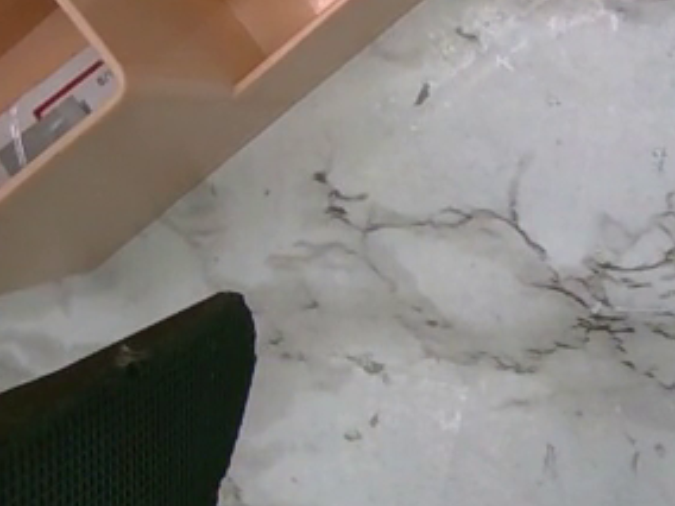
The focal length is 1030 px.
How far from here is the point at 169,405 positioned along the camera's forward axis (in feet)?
0.425

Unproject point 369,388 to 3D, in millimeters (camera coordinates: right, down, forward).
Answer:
(10, 37, 291)

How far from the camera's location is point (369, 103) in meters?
0.280

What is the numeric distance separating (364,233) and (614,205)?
0.222 feet

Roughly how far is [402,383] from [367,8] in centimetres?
10.2

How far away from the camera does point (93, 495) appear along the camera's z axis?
0.366ft

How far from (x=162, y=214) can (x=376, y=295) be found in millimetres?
64

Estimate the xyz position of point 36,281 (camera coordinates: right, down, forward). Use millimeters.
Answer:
(-72, 6, 285)

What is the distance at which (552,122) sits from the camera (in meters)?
0.264

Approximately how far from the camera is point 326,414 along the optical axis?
0.296 meters

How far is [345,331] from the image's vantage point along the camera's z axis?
0.291 m

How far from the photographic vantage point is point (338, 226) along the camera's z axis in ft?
0.942

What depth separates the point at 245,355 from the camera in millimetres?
157

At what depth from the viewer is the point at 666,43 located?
25.1cm

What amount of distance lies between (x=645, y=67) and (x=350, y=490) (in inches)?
5.55

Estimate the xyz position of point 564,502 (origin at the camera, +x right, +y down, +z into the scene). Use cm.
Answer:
(6.1, 6.8, 27.7)
